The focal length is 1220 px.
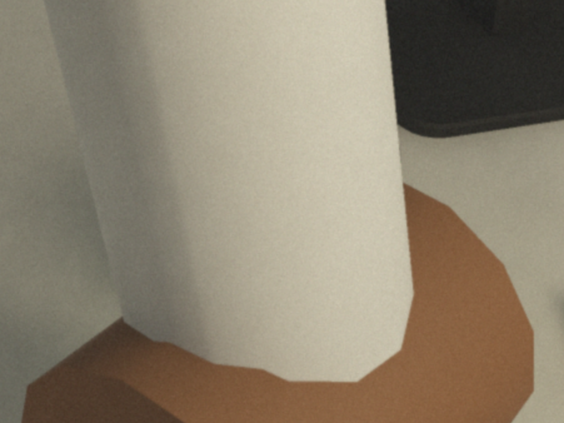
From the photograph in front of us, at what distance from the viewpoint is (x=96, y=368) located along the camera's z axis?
320mm

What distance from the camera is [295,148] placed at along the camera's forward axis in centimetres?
28.8

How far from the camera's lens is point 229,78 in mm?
275

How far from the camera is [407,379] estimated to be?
336 millimetres

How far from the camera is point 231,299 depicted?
0.31 meters

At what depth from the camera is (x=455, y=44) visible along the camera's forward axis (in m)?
0.75

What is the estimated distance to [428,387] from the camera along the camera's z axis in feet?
1.12

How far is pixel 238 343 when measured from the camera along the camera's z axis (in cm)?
31.3

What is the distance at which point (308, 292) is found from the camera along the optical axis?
1.009ft
